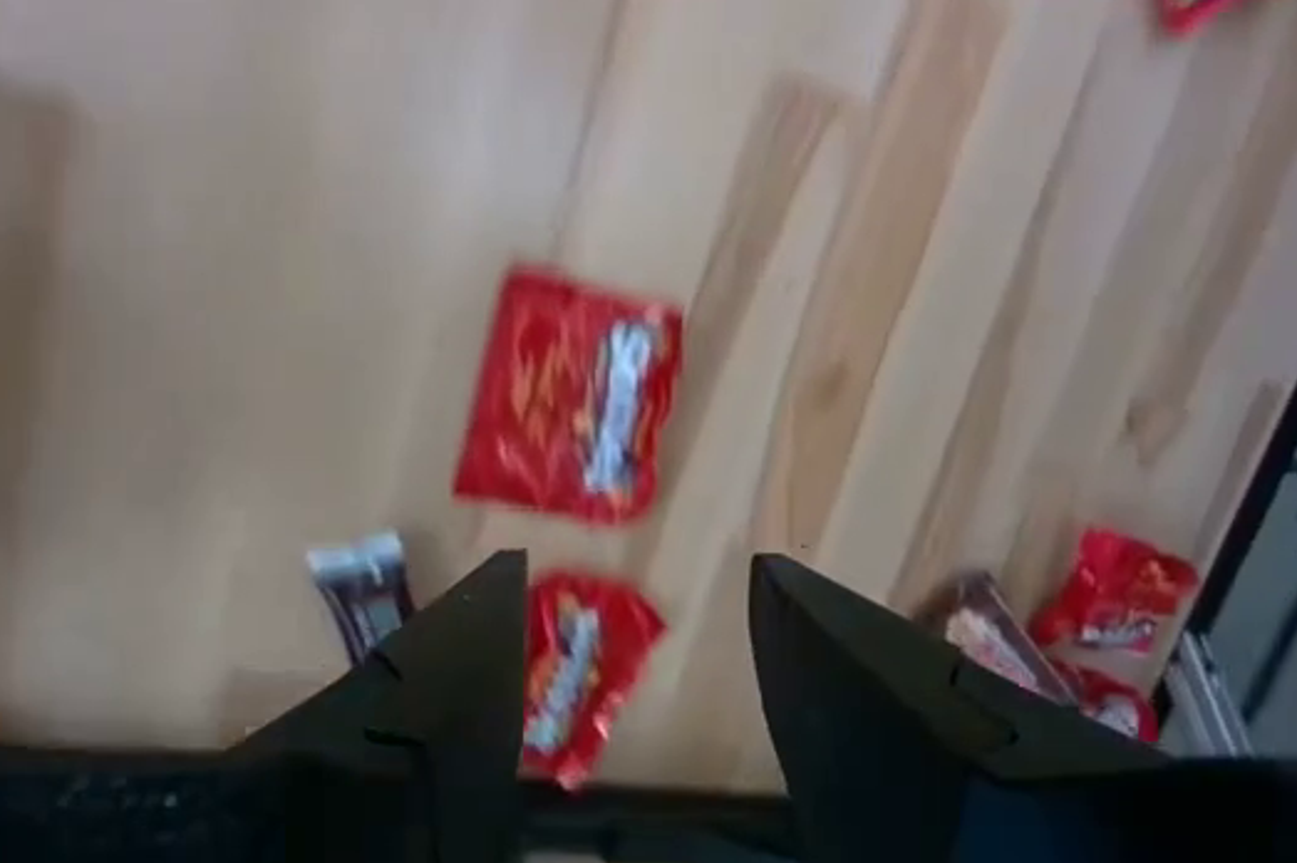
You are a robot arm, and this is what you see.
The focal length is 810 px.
### gripper aperture needed for the red candy wrapper seen at (x=581, y=348) (cm)?
6.7

### If I'm looking through this camera, how far away is the red candy wrapper seen at (x=581, y=348) (cm)?
27.3

### Estimate the true distance between the red candy wrapper seen at (x=581, y=348) and the red candy packet seen at (x=1134, y=584). Report lengths in cm.
27.6

